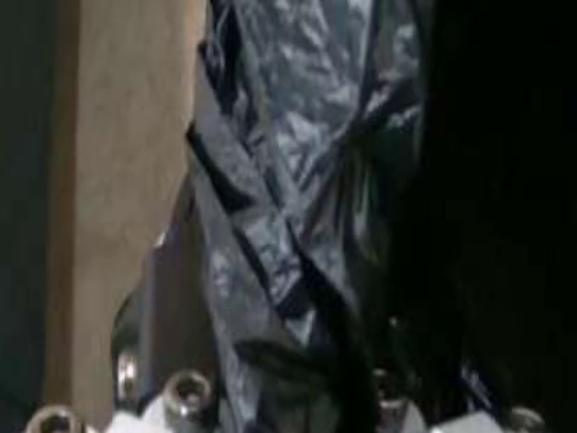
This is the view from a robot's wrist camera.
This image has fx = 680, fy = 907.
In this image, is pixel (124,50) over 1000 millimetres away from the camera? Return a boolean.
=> False
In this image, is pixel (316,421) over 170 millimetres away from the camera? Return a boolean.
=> False
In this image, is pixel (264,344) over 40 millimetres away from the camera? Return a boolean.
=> True
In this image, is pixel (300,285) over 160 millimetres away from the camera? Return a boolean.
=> False
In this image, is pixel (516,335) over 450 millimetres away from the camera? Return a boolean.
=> False
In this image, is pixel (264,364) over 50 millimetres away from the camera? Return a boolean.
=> True
